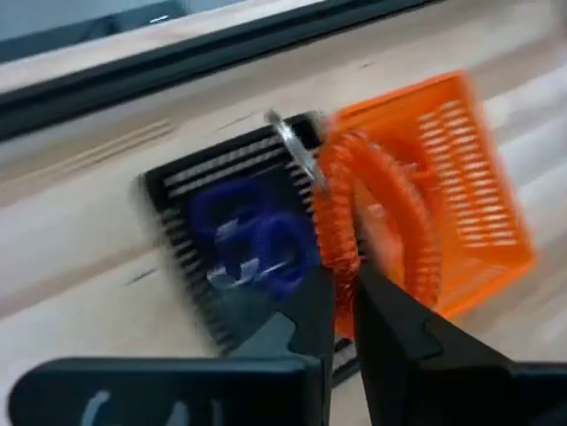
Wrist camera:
- If you measured straight from the point at (x=349, y=302) to the point at (x=8, y=152) with a ruler, what would you get (cm)? A rough figure will do.
- 24 centimetres
- Which sits in front relative to the camera, the point at (x=66, y=340) or the point at (x=331, y=195)?
- the point at (x=331, y=195)
- distance camera the point at (x=301, y=214)
Measure in cm. A rough figure will do.
- 27 centimetres
- The point at (x=349, y=302) is less than 20 centimetres from camera, true?
- yes
- what depth is the point at (x=449, y=189) at
Measure in cm. A rough figure will do.
- 30 centimetres
- Tell me if the point at (x=8, y=152) is beyond 41 centimetres from the camera.
- no
- Estimate the distance between the camera and the point at (x=417, y=251). Measure in cm. A rough figure will do.
- 10 centimetres
